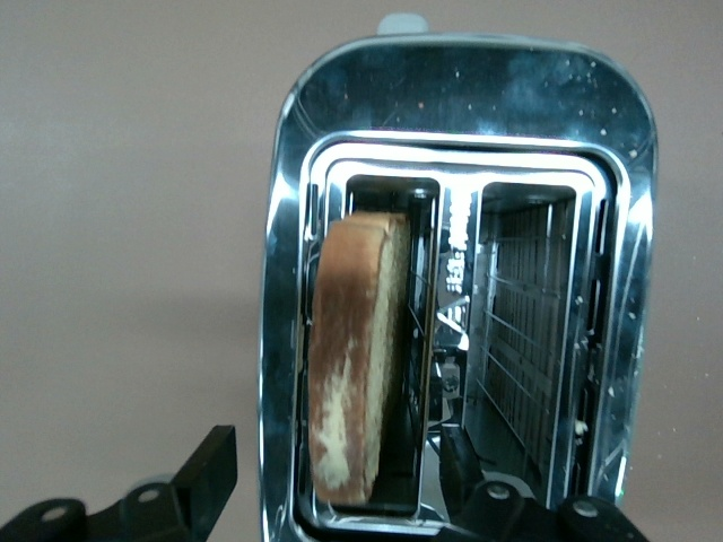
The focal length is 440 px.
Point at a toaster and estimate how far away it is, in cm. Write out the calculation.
Position in the image: (511, 143)
Edges: (262, 283), (645, 298)
Apparent span = √((645 - 262)² + (298 - 283)²) = 383 px
Actual span ≈ 14.9 cm
Distance = focal length × actual span / apparent span = 440 × 14.9 / 383 = 17.1 cm
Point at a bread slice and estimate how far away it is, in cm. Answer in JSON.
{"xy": [359, 290], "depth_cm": 12.8}
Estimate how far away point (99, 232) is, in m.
0.361
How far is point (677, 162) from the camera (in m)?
0.339
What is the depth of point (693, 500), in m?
0.358
